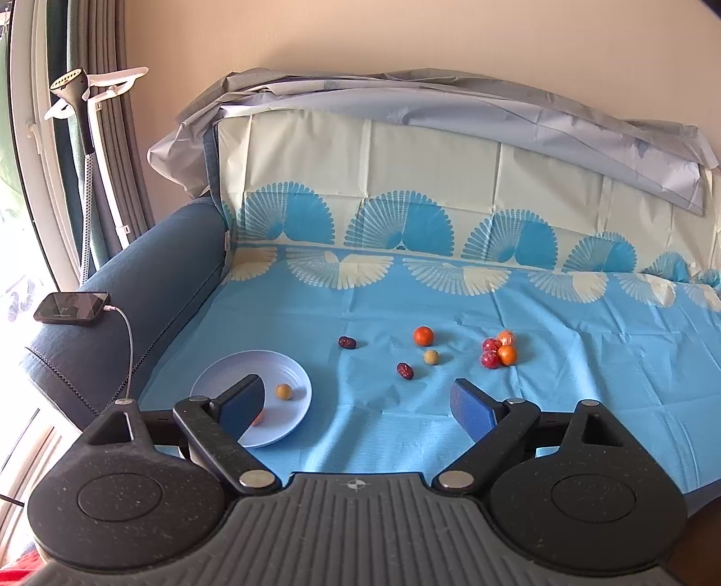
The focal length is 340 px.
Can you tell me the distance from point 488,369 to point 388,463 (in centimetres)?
24.9

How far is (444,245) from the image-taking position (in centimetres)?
81.5

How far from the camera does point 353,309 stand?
27.22 inches

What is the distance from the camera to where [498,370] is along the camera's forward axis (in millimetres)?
540

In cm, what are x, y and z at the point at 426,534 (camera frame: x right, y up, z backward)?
(1.1, -3.7, -4.3)

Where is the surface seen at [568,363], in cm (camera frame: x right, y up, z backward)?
(39.3, -11.6, -53.6)

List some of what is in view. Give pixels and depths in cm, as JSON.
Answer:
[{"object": "phone", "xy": [72, 308], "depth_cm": 41.3}, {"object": "sofa armrest", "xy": [149, 271], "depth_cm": 56.7}]

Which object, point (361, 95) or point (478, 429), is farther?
point (361, 95)

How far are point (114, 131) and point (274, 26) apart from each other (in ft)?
1.996

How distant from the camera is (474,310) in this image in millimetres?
676

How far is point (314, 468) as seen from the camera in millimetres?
402

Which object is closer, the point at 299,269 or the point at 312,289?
the point at 312,289

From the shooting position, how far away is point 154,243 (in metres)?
0.629

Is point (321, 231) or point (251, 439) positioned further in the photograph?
point (321, 231)

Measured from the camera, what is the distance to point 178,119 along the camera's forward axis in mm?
710

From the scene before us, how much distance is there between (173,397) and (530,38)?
3.938 ft

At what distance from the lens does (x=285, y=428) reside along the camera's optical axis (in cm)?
45.0

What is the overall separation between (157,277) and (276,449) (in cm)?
40.4
